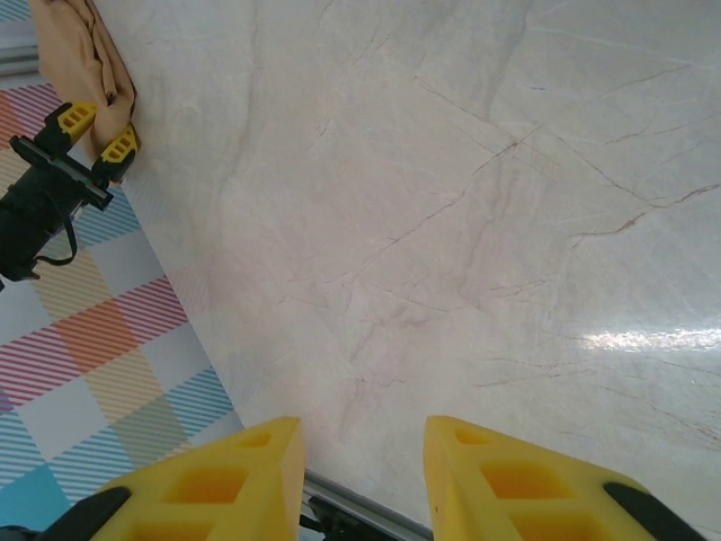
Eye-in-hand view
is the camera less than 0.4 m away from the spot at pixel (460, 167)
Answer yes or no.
Yes.
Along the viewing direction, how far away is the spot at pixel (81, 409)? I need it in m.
0.650 m.
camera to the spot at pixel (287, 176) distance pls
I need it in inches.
12.5 in.
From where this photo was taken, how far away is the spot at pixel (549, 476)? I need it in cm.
6.7 cm.
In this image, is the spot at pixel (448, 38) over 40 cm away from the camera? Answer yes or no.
No.
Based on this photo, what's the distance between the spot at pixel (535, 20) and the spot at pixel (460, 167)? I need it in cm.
6.7 cm.
